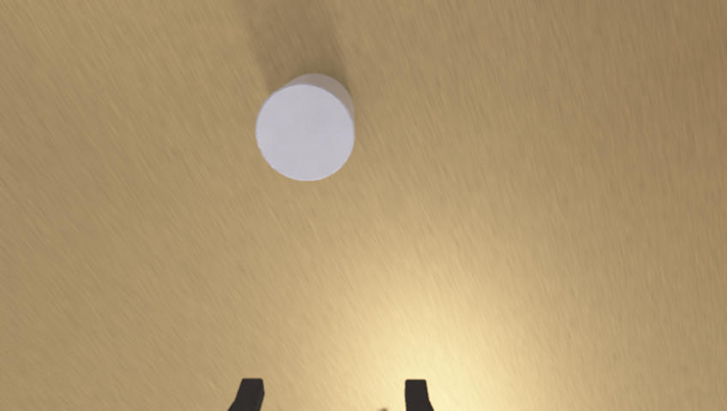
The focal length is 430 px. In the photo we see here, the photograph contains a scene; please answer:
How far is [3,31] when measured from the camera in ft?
0.752

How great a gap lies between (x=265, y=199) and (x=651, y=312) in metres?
0.282

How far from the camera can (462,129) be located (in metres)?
0.254

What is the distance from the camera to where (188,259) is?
28.1 cm

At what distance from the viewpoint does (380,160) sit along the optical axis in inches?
10.22

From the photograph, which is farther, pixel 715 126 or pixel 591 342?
pixel 591 342

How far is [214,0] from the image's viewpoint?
0.742 ft

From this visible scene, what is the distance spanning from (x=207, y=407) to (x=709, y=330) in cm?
37.9

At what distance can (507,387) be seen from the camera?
327 mm

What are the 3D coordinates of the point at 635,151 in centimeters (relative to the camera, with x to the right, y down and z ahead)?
(16.7, -3.3, 26.1)

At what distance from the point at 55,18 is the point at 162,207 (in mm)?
116

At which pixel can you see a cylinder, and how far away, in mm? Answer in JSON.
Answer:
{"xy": [307, 128], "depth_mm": 194}

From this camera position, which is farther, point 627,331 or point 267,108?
point 627,331

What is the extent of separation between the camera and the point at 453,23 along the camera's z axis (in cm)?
23.3

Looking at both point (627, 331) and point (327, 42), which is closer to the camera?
point (327, 42)

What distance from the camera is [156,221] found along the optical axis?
271 mm

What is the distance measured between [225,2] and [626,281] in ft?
1.013

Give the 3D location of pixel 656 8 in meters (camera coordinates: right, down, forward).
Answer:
(0.159, -0.107, 0.232)
